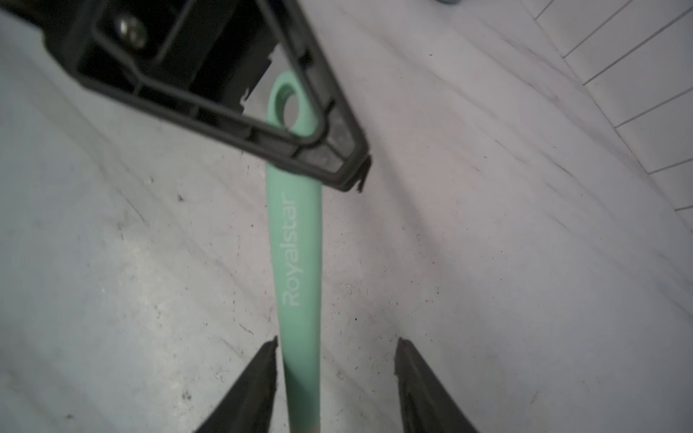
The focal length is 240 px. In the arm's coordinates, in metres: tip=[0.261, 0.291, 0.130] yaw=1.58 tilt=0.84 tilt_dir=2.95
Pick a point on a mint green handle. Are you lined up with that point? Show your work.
Mint green handle: at (296, 244)
Where the gripper would land if lowered straight down: (307, 333)
Offset right in the picture ≈ -0.021 m
Offset up in the picture ≈ 0.032 m
Picture right, in the arm's axes = (cos(yaw), sin(yaw)) = (cos(1.58), sin(1.58)) = (-0.009, 1.000)
Picture up, in the arm's axes = (-sin(yaw), cos(yaw)) = (-1.000, -0.009)
Move = offset right × picture right + offset up × picture up = -0.021 × (-0.009, 1.000) + 0.032 × (-1.000, -0.009) = (-0.032, -0.021) m
Target = tip + move = (0.261, 0.291) + (-0.032, -0.021) = (0.229, 0.270) m
Length of the move = √((-0.032)² + (-0.021)²) = 0.038 m
Lined up (within 0.02 m)? 0.038 ≥ 0.02, so no
